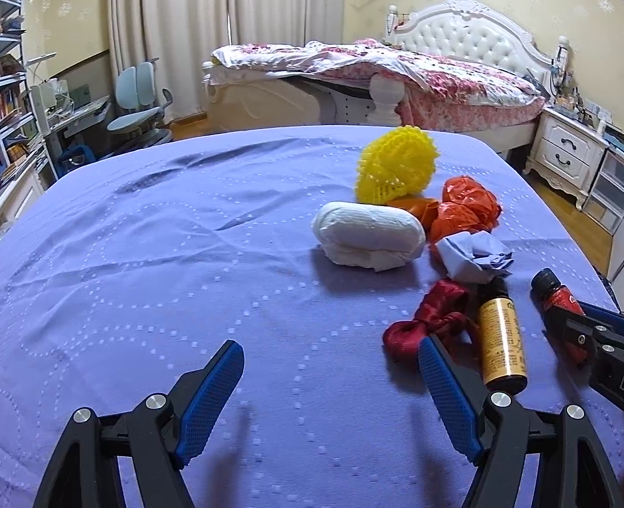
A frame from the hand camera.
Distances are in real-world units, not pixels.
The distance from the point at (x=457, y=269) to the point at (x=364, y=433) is 0.09 m.
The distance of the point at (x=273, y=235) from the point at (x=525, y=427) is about 0.19 m.
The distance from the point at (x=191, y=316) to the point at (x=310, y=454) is 0.10 m.
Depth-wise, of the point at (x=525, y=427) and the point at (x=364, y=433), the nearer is the point at (x=525, y=427).
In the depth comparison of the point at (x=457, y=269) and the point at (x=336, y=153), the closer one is the point at (x=457, y=269).
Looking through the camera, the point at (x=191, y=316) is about 0.16 m away.
